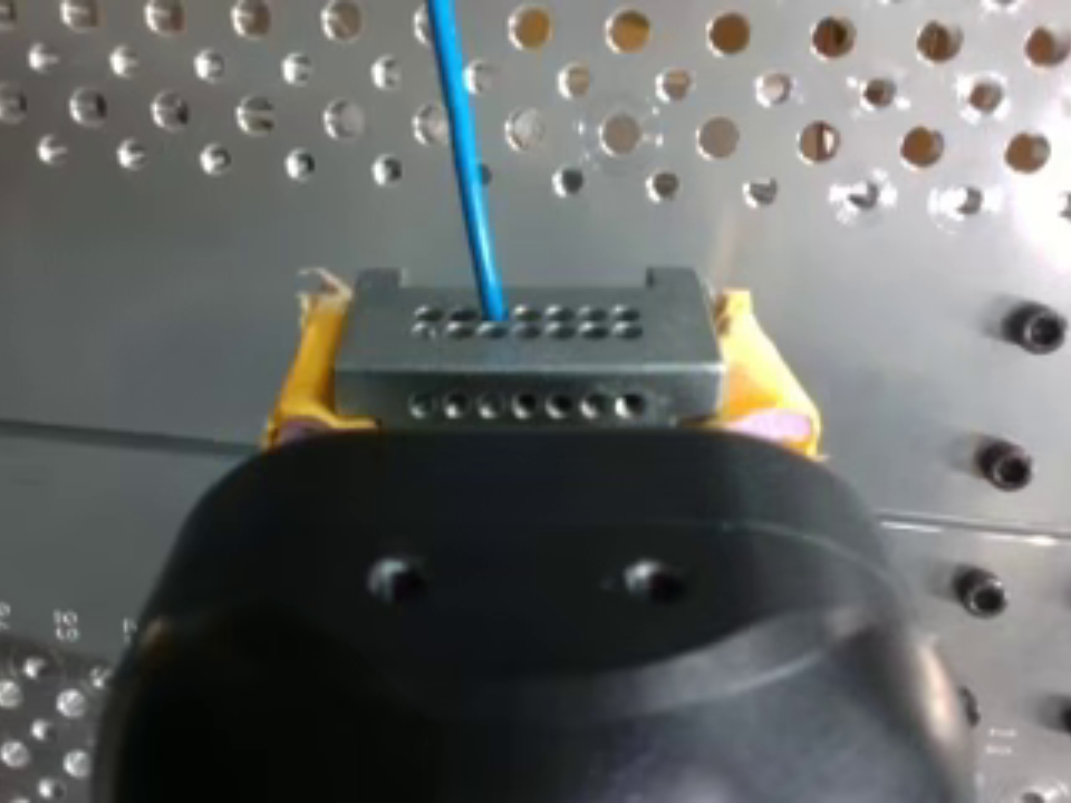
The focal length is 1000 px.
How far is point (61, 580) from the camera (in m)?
0.269
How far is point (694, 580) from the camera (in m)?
0.067
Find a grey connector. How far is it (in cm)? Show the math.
Pixel: (523, 342)
Endpoints: (339, 347), (717, 347)
Span in pixels = 717 − 339 = 378 px
Actual span ≈ 4.3 cm
Depth = focal length × actual span ÷ span in pixels = 1000 × 4.3 ÷ 378 = 11.4 cm
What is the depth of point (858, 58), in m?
0.198
